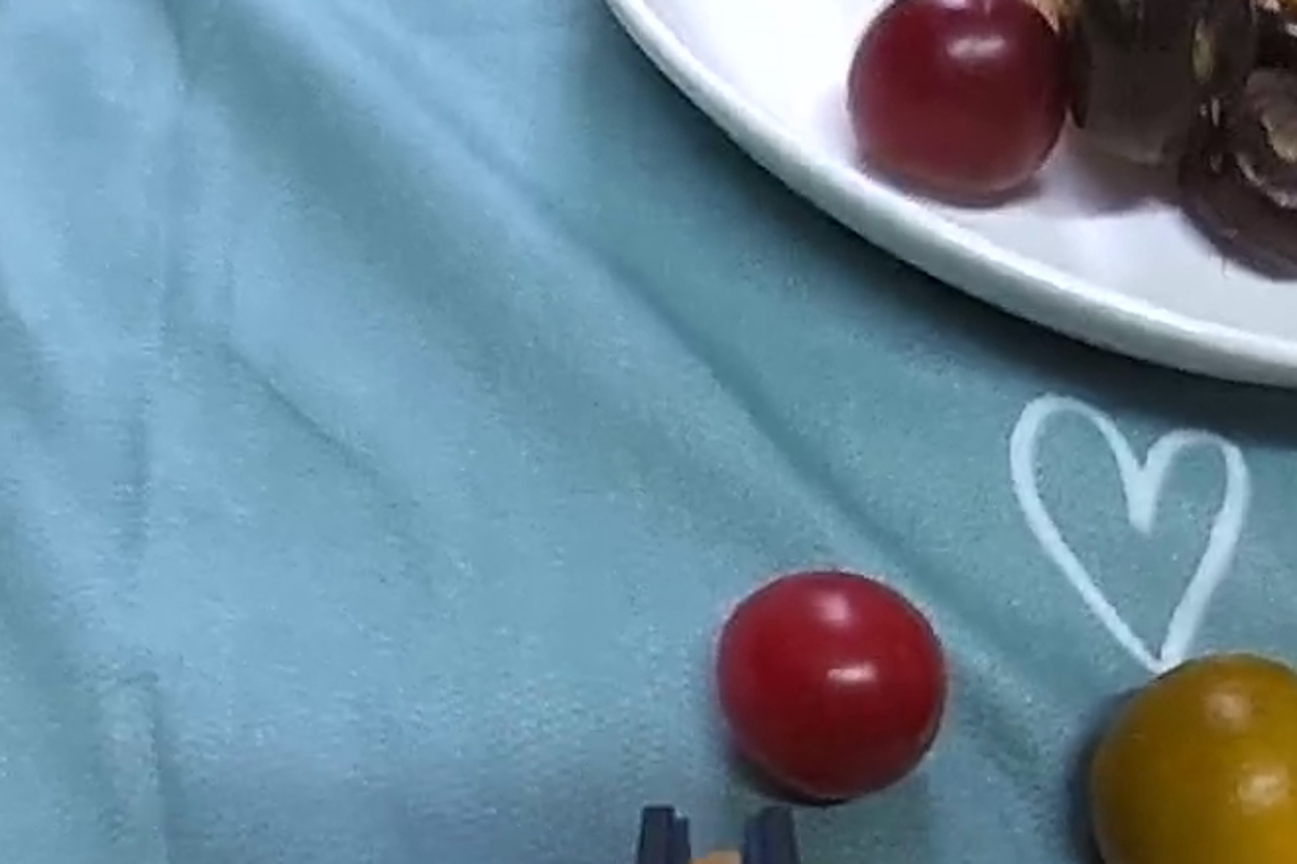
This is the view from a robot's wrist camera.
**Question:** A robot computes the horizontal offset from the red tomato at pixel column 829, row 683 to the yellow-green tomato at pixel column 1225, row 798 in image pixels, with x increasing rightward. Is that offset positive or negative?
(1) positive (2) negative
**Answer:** (1) positive

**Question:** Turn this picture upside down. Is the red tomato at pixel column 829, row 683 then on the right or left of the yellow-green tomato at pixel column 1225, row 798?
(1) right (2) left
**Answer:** (1) right

